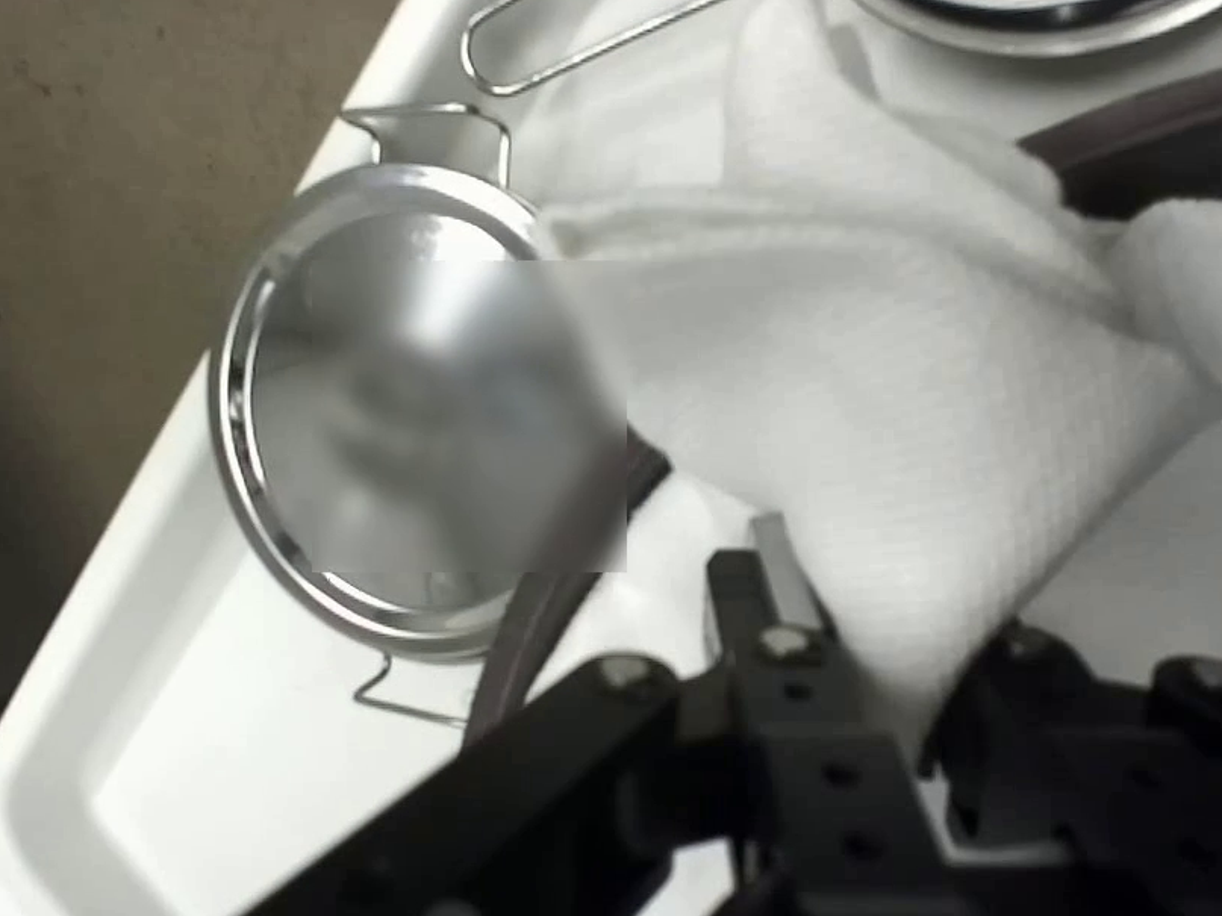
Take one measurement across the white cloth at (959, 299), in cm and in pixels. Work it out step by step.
Real size ≈ 7.6 cm
Opposite edges: (733, 63), (1136, 484)
Size in pixels = sqrt((1136 - 733)^2 + (484 - 63)^2) = 583 px
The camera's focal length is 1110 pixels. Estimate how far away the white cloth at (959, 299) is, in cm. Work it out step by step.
Depth = focal length * real size / size in pixels = 1110 * 7.6 / 583 = 14.5 cm
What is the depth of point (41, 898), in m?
0.33
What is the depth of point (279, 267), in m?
0.24
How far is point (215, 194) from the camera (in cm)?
131.6
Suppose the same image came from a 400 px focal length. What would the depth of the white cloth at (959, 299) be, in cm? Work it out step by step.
Depth = focal length * real size / size in pixels = 400 * 7.6 / 583 = 5.2 cm
